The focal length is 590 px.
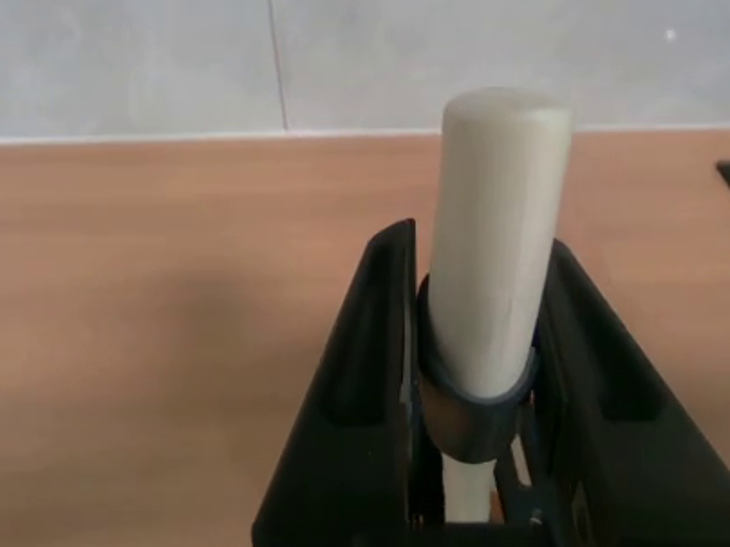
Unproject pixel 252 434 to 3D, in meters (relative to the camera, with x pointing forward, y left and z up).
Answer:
(0.418, 0.077, -0.112)

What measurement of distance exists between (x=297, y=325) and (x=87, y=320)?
0.16m

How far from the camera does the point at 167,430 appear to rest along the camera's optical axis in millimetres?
420

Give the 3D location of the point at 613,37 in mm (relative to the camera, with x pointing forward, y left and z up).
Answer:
(591, -262, 251)

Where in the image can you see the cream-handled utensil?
(494, 195)

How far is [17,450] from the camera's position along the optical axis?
0.41 meters

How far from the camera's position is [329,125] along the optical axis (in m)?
0.65

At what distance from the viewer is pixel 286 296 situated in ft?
1.64

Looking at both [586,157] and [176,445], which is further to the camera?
[586,157]

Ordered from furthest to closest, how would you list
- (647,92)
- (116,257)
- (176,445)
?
(647,92) → (116,257) → (176,445)

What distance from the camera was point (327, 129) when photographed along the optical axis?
656 mm

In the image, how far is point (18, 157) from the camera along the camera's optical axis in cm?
60.3

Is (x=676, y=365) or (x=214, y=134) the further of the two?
(x=214, y=134)

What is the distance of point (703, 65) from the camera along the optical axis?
24.67 inches

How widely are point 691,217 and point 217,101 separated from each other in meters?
0.51

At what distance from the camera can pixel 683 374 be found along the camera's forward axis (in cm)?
45.6

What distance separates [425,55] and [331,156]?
0.465 ft

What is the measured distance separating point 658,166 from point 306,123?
1.309 ft
